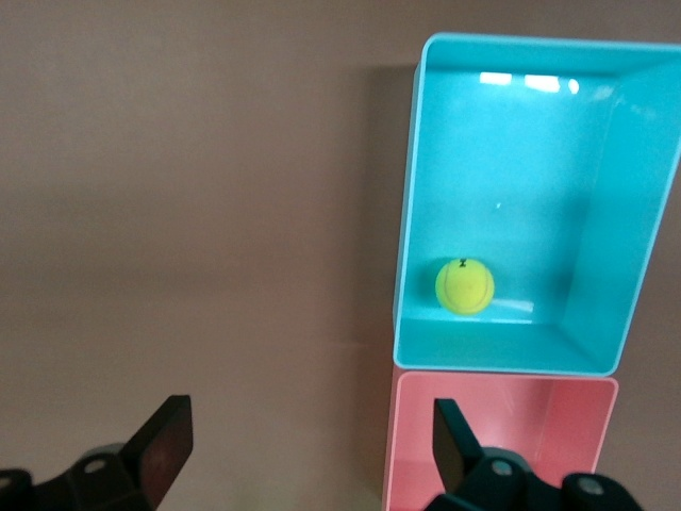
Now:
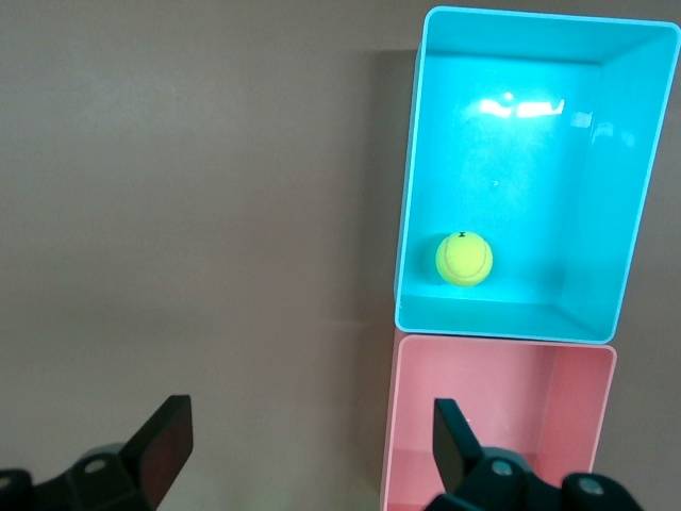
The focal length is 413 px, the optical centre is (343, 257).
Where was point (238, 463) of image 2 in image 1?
[244, 475]
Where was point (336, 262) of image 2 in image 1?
[333, 287]
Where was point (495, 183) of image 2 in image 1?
[498, 204]
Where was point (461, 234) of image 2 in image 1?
[462, 263]
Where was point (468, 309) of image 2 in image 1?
[469, 333]
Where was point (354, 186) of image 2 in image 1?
[350, 211]
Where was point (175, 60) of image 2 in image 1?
[153, 82]
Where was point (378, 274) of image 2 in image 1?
[376, 297]
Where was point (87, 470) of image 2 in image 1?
on the gripper
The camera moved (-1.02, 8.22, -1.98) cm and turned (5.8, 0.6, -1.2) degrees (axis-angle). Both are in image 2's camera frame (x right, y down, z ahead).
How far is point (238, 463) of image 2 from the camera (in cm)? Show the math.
In image 1: (244, 475)
Lens distortion: small
With the camera's turn undone = (244, 475) rotated by (-5.8, -0.6, 1.2) degrees = (228, 530)
Shift in y = 530 - 463 = 67 px
Pixels from centre = 530 - 257 = 273 px
Depth = (focal length · move down - pixels from centre · move ahead) / shift = (413 · 8.22 - 273 · (-1.98)) / 67 = (3394.86 - (-540.54)) / 67 = 3935.4 / 67 = 58.7 cm
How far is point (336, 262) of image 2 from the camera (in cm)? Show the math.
In image 1: (333, 287)
Lens distortion: small
With the camera's turn undone = (333, 287) rotated by (-5.8, -0.6, 1.2) degrees = (327, 329)
Shift in y = 329 - 262 = 67 px
Pixels from centre = 329 - 257 = 72 px
Depth = (focal length · move down - pixels from centre · move ahead) / shift = (413 · 8.22 - 72 · (-1.98)) / 67 = (3394.86 - (-142.56)) / 67 = 3537.42 / 67 = 52.8 cm
